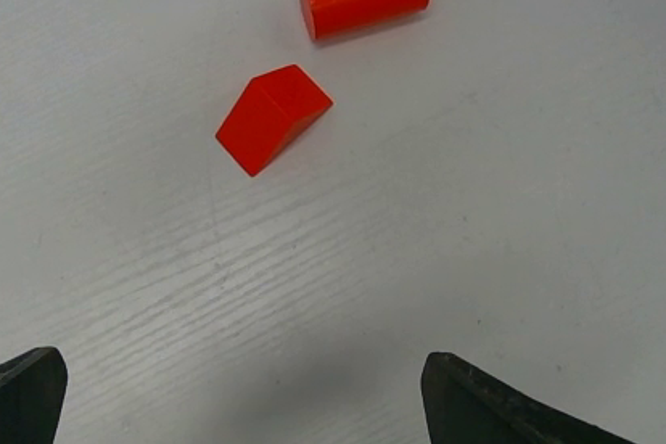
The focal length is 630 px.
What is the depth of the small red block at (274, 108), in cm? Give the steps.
Actual size ≈ 4.5 cm
Edges: (229, 150), (308, 77)
Size in pixels = √((308 - 229)² + (150 - 77)²) = 108 px
Depth = focal length × actual size / size in pixels = 630 × 4.5 / 108 = 26.2 cm
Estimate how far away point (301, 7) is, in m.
0.270
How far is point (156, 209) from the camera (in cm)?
27.0
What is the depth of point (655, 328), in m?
0.263
